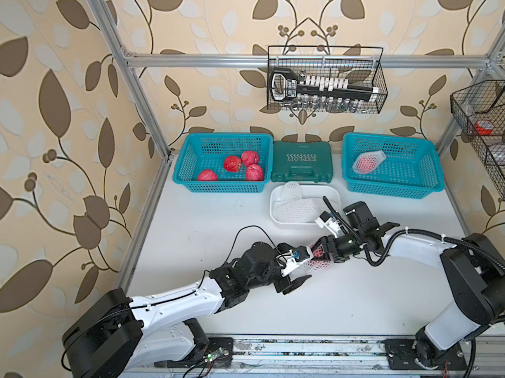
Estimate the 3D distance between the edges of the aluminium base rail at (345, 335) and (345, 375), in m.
0.093
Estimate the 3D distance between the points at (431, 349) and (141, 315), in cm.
62.1
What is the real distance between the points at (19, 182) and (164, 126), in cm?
61.6
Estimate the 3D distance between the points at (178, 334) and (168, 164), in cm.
77.5
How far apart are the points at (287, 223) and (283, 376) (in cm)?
41.8
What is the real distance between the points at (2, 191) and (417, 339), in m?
0.957
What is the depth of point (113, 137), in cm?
92.0
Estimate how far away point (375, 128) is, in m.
1.170
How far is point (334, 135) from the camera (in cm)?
119.2
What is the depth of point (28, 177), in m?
0.612
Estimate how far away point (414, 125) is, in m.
1.159
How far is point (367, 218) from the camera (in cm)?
74.9
